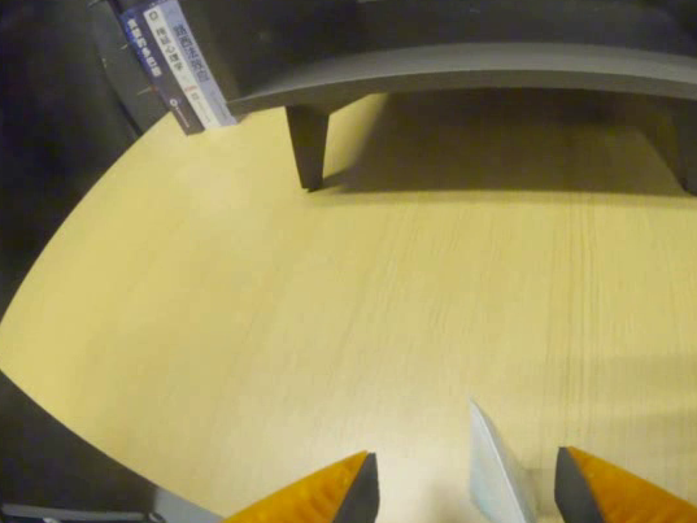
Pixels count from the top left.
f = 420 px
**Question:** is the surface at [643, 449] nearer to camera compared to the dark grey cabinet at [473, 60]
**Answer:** yes

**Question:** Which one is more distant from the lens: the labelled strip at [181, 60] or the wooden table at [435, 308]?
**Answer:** The farther one is the labelled strip.

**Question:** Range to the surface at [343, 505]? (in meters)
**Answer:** Approximately 0.103 m.

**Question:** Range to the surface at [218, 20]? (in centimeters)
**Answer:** Estimated at 24.4 cm.

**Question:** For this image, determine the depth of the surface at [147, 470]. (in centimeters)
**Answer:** Its depth is about 27.5 cm.

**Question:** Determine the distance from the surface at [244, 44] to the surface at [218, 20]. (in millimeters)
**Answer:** Looks like 38 mm.

